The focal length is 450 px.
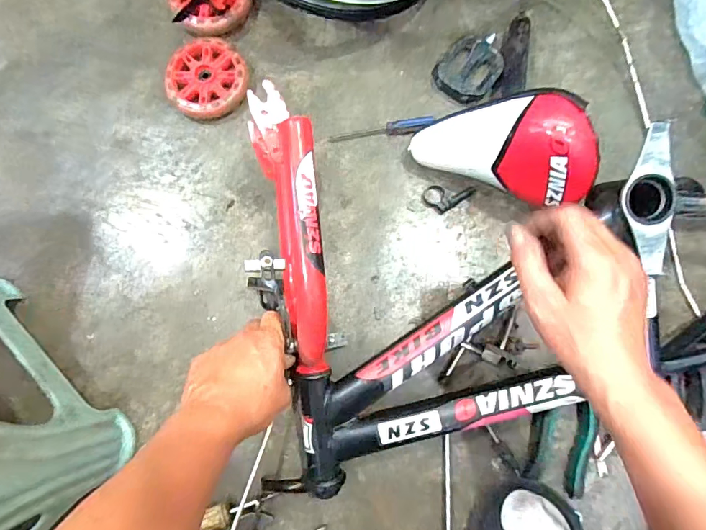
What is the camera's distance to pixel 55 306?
0.52 meters

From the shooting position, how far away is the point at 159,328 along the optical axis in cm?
51.6

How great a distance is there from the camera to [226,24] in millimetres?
555

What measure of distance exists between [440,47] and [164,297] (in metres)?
0.46

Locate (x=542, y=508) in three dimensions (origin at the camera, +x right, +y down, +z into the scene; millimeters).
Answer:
(184, 237, 449)

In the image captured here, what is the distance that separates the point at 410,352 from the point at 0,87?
61.5cm

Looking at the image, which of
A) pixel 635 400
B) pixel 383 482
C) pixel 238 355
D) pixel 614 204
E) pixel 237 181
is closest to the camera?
pixel 635 400

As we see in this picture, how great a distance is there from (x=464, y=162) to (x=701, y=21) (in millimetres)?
331

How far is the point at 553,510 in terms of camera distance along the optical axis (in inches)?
17.83

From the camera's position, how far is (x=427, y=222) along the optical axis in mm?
542

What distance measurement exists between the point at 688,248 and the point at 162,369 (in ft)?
2.04

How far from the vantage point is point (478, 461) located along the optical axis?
49.8 centimetres

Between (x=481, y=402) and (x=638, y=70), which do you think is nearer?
(x=481, y=402)

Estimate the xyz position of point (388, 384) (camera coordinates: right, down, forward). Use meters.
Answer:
(0.035, 0.119, 0.449)

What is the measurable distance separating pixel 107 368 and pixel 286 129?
1.139 ft

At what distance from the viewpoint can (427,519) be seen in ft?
1.60

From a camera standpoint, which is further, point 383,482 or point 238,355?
point 383,482

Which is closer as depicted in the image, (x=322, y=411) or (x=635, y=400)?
(x=635, y=400)

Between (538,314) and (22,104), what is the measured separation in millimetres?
651

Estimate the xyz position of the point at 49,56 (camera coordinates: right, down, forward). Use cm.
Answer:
(-39.9, -27.3, 57.3)

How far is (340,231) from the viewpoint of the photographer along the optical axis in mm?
536

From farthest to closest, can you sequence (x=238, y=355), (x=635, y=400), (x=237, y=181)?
(x=237, y=181) → (x=238, y=355) → (x=635, y=400)

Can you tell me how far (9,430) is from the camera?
0.36 metres
